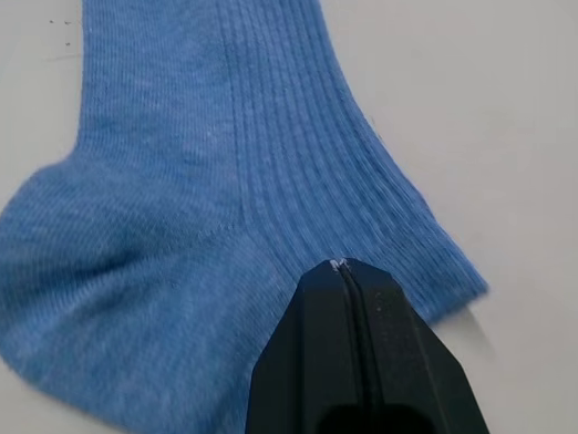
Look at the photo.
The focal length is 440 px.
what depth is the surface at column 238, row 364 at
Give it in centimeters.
8.3 centimeters
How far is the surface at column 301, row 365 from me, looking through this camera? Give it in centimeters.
6.0 centimeters
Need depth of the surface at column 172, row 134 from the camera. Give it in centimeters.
11.5 centimeters
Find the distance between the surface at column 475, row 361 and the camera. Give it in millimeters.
97 millimeters
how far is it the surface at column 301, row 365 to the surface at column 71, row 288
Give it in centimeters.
5.2 centimeters
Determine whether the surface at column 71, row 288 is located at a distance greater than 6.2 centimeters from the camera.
Yes
